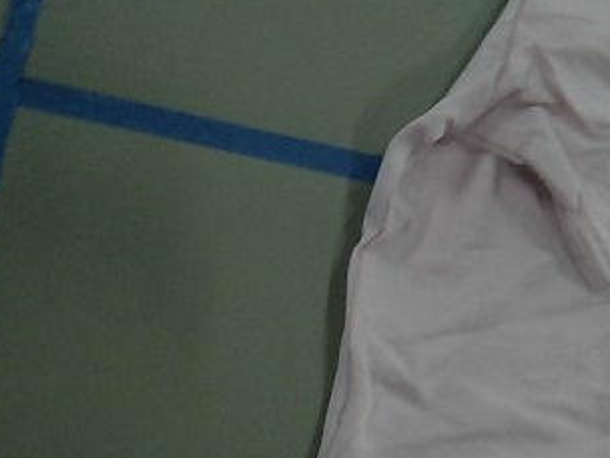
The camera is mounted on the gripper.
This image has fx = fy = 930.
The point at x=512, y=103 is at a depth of 32.6 centimeters.
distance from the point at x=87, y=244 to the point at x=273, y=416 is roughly 8.0 centimeters
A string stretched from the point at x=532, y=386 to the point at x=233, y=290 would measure 10.4 centimeters.
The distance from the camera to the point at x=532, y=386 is 30.6 centimeters.
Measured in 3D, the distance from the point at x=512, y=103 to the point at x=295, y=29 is 7.9 centimeters.
